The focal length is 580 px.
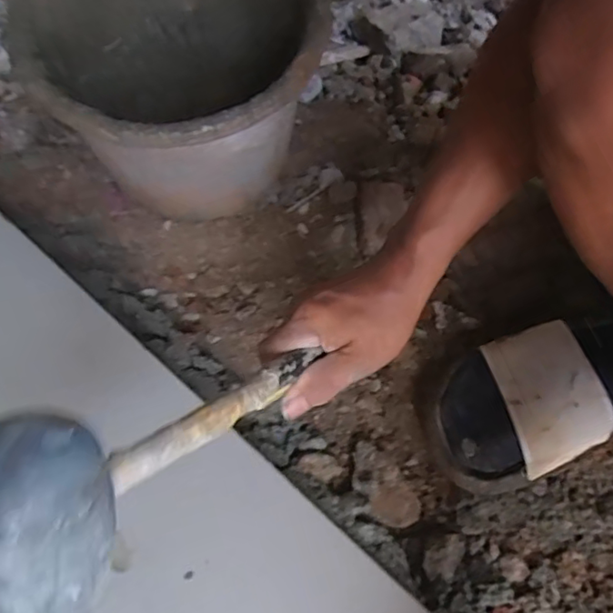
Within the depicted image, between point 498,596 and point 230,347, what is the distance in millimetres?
288

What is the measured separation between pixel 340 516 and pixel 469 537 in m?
0.097

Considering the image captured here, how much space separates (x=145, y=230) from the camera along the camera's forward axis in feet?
1.980

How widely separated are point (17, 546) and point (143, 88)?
0.479 meters

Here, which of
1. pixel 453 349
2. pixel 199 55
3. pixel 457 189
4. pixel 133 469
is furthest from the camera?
pixel 199 55

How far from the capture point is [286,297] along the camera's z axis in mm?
562

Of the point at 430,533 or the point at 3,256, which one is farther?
the point at 3,256

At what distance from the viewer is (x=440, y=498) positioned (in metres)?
0.461

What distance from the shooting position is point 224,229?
59.4 centimetres

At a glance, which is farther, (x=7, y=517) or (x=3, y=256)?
(x=3, y=256)

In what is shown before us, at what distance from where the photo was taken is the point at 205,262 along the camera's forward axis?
1.896ft

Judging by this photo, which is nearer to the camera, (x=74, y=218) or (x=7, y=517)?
(x=7, y=517)

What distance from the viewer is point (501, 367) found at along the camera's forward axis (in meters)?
0.463

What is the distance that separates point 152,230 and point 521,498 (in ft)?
1.392

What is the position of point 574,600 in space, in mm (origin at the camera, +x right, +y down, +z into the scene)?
(192, 209, 423)

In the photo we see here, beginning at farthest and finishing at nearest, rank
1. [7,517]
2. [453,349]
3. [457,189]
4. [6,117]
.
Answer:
[6,117], [453,349], [457,189], [7,517]

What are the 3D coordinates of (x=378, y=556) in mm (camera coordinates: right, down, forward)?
(53, 177, 429)

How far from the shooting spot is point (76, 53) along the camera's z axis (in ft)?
1.760

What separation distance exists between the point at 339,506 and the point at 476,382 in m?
0.142

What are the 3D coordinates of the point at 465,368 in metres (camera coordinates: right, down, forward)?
(0.130, 0.050, 0.474)

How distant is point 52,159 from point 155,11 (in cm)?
19.8

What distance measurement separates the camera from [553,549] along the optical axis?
17.32 inches

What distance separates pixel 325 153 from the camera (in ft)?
2.169
